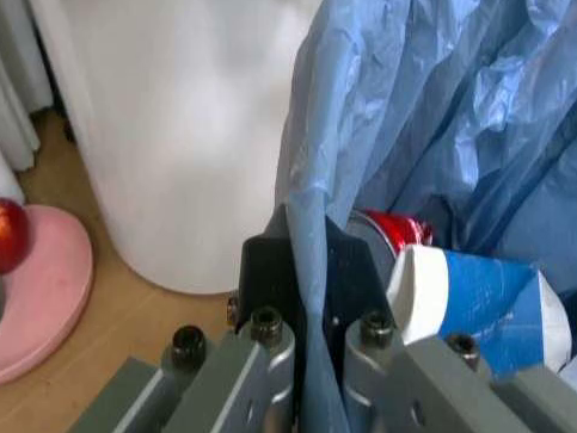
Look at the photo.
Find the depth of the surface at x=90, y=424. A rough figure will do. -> 3 inches.
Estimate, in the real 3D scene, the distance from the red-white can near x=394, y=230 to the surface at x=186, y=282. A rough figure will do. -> 14 inches.
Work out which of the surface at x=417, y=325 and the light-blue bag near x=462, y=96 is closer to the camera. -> The surface at x=417, y=325.
